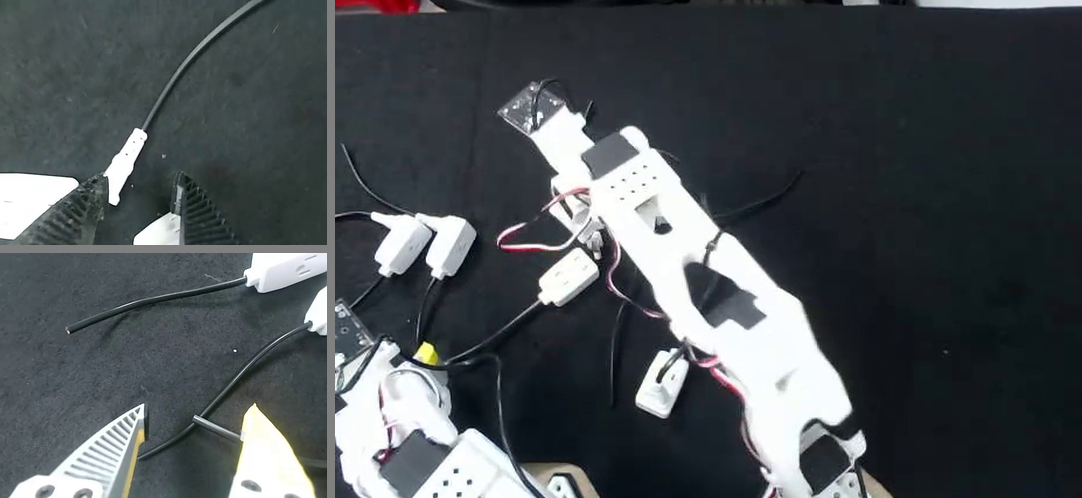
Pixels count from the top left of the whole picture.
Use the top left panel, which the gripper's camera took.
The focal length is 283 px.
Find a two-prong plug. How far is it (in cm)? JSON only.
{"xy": [125, 163], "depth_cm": 15.0}
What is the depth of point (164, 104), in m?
0.152
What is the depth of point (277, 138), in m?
0.156
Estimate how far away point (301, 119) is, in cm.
15.5
